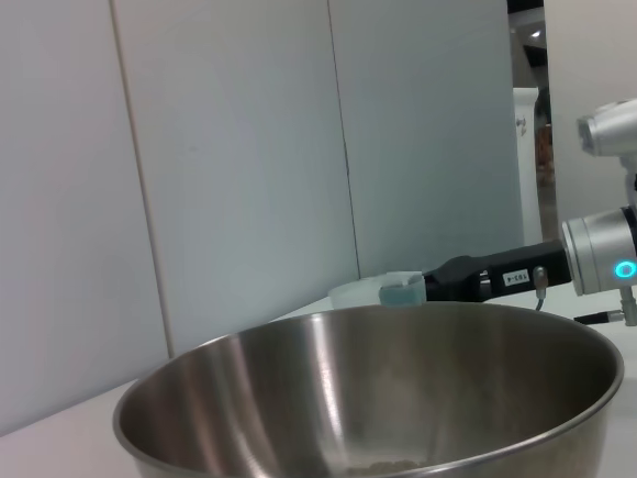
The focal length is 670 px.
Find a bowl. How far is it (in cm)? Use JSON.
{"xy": [362, 417], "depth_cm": 39.9}
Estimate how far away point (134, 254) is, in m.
0.648
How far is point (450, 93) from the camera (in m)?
1.184
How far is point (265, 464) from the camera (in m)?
0.366
